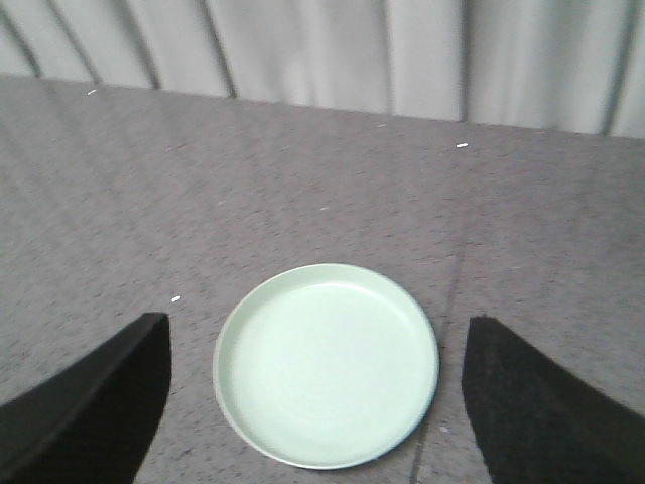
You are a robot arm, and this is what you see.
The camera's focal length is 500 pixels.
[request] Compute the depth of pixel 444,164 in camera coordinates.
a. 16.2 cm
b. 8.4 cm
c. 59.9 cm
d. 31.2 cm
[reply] c
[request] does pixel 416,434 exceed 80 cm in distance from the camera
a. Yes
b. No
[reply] b
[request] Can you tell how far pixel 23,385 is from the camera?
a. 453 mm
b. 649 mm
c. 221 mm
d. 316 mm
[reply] a
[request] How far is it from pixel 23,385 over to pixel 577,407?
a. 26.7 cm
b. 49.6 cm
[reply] b
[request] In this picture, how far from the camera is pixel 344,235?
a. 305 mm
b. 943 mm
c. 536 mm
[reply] c
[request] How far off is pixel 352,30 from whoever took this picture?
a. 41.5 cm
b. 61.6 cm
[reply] b
